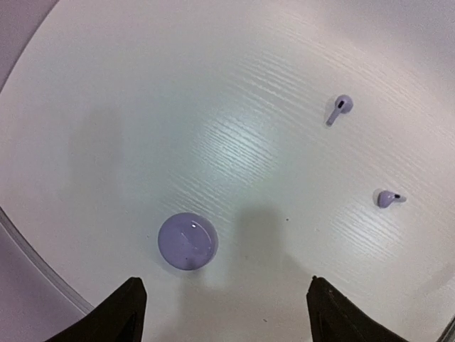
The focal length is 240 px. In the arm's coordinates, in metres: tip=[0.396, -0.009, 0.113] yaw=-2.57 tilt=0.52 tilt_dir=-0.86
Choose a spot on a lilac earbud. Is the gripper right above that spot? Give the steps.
Lilac earbud: pixel (343, 103)
Where the gripper would land: (236, 239)
Error right in the picture ~ 0.097 m
Error up in the picture ~ 0.117 m
Picture right, in the arm's axes = (cos(yaw), sin(yaw)) = (cos(-2.57), sin(-2.57)) = (-0.841, -0.541)
Picture up, in the arm's axes = (-sin(yaw), cos(yaw)) = (0.541, -0.841)
Move = error right * picture right + error up * picture up = 0.097 * (-0.841, -0.541) + 0.117 * (0.541, -0.841) = (-0.018, -0.151) m
Target = tip + move = (0.396, -0.009) + (-0.018, -0.151) = (0.378, -0.160) m
Length of the move = sqrt((-0.018)**2 + (-0.151)**2) = 0.152 m
Lined up (within 0.02 m)? 0.152 >= 0.02, so no
